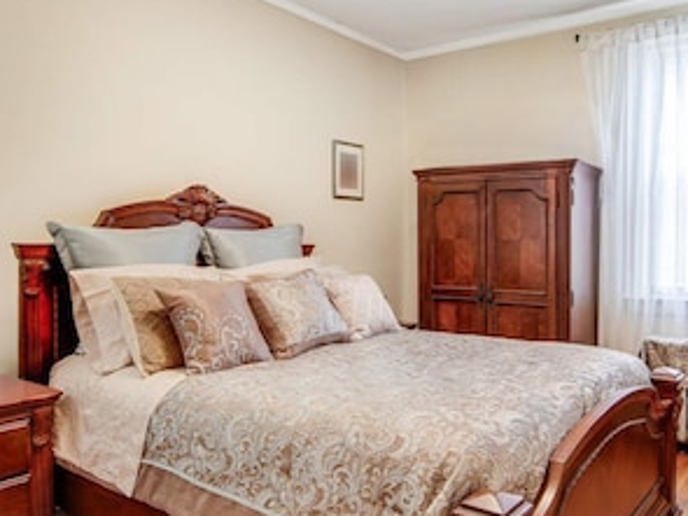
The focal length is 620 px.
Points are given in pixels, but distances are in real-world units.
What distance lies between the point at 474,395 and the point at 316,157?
8.37ft

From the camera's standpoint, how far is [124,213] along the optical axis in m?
3.05

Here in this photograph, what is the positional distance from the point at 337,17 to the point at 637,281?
2615 mm

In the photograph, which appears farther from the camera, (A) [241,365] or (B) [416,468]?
(A) [241,365]

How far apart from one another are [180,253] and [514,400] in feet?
5.87

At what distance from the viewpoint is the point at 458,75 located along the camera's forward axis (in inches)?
181

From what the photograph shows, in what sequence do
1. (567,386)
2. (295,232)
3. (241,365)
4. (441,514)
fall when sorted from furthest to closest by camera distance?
(295,232)
(241,365)
(567,386)
(441,514)

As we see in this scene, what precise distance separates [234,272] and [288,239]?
58 cm

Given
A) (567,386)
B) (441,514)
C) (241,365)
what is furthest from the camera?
(241,365)

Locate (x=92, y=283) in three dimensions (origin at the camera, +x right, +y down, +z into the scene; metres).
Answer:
(-0.99, 0.09, 2.60)

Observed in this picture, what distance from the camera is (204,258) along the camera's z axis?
3.21 metres

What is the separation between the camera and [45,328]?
2758 mm

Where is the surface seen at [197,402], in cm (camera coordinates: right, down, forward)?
(-46, 46, 211)

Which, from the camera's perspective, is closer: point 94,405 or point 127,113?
point 94,405

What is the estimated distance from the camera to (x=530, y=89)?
421 centimetres

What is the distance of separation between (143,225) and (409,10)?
2.19 metres

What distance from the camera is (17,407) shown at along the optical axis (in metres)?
2.33

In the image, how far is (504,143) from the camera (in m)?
4.36

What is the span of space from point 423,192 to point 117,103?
1986 millimetres

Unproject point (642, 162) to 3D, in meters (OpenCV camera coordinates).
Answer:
(1.85, -0.59, 3.61)

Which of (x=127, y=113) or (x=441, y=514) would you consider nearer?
(x=441, y=514)

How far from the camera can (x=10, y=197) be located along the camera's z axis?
108 inches

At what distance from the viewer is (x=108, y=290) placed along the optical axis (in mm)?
2557
